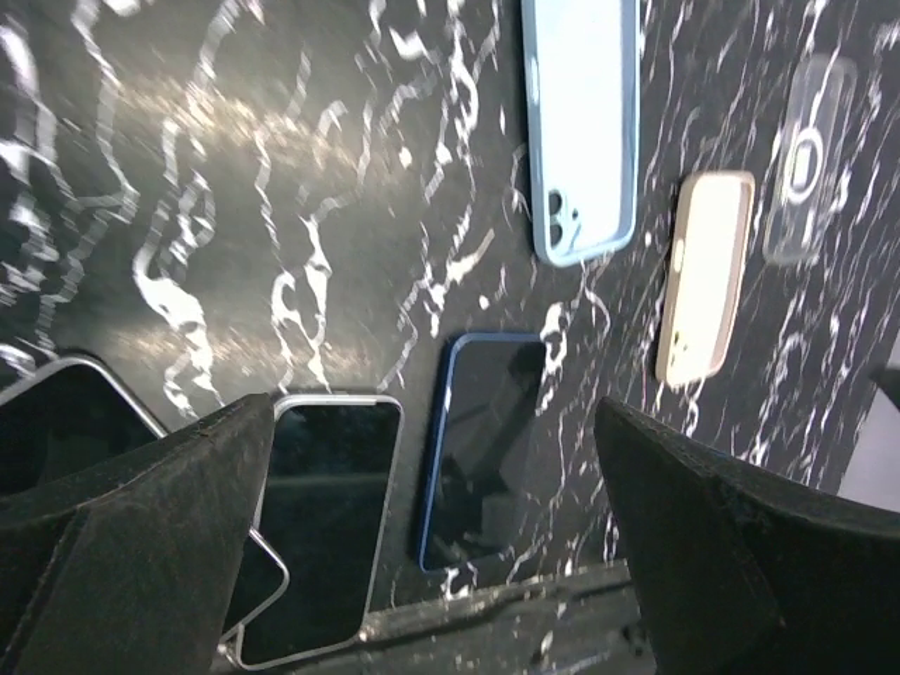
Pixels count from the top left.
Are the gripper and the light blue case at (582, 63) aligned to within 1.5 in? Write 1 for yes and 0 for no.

0

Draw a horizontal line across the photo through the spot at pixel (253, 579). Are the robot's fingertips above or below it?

above

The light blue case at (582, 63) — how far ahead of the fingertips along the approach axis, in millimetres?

220 mm

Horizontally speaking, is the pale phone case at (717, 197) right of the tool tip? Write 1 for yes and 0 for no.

1

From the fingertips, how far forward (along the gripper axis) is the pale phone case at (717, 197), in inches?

9.8 in

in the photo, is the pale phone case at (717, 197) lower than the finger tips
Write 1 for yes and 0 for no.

0

